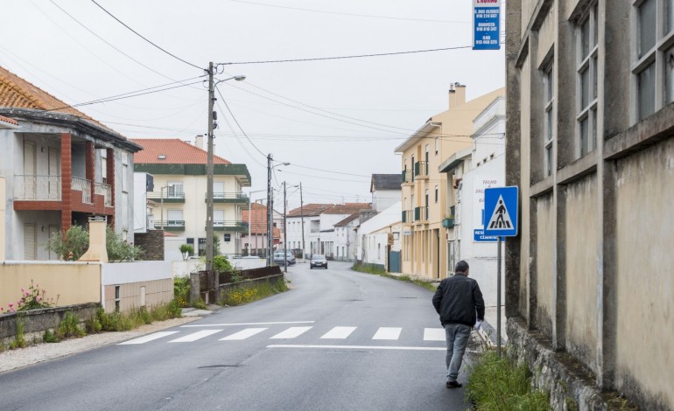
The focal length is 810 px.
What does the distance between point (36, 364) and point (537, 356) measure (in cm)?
889

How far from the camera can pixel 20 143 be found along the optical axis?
2906 centimetres

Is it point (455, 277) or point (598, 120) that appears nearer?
point (598, 120)

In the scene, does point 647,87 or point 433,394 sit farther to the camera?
point 433,394

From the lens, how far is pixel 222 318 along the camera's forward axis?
2503cm

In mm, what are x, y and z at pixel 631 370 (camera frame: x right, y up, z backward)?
(2015, -1129, -5539)

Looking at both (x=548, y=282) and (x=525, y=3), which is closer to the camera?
(x=548, y=282)

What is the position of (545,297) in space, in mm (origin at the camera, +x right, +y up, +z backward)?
(2556, -1131, -9914)

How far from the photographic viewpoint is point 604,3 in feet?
20.2

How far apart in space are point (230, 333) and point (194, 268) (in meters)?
23.9

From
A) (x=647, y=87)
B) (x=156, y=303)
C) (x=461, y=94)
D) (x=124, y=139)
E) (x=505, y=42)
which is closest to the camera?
(x=647, y=87)

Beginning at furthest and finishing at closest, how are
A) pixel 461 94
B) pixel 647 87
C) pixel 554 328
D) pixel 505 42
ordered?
pixel 461 94
pixel 505 42
pixel 554 328
pixel 647 87

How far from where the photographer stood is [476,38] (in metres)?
15.6

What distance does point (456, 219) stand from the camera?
38.8m

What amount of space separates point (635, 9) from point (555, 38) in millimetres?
3115

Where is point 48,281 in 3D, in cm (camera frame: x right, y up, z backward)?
(-745, -196, -2092)

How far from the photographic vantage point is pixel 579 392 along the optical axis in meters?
6.44

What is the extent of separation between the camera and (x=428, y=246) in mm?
54219

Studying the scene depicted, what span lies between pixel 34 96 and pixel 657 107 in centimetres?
2886

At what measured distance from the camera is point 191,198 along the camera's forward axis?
74938 millimetres

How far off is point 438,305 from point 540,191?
2.39m

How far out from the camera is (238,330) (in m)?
20.4

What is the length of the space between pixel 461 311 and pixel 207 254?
20.7 meters
